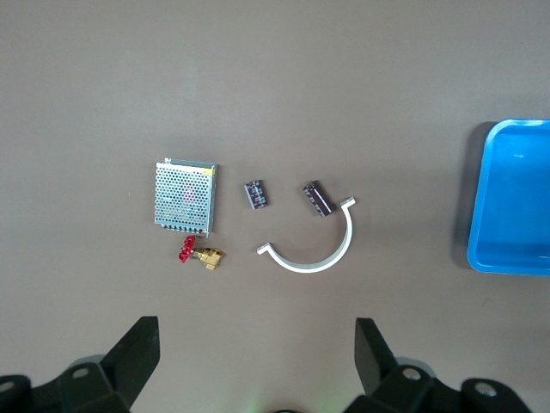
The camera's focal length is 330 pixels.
Width of the perforated metal power supply box please. Use mm. Just the number.
104
Estimate the camera's range to the perforated metal power supply box. Use mm. Just the number.
579
how far the white curved clamp @ (327, 262) from the perforated metal power supply box @ (186, 182)
Use mm. Just the number.
291
